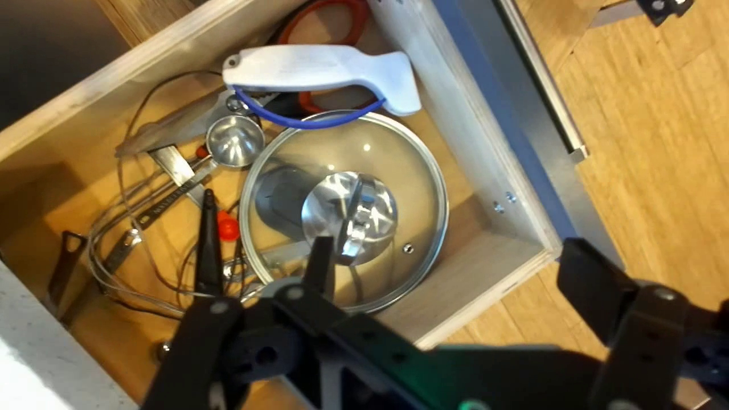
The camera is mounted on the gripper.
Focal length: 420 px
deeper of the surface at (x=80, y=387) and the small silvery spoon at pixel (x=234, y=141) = small silvery spoon at pixel (x=234, y=141)
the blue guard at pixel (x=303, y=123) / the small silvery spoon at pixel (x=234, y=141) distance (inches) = 2.3
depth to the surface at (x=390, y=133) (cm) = 34.9
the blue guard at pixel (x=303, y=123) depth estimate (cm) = 30.5
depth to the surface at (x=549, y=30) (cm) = 38.3
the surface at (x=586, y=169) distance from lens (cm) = 118.2
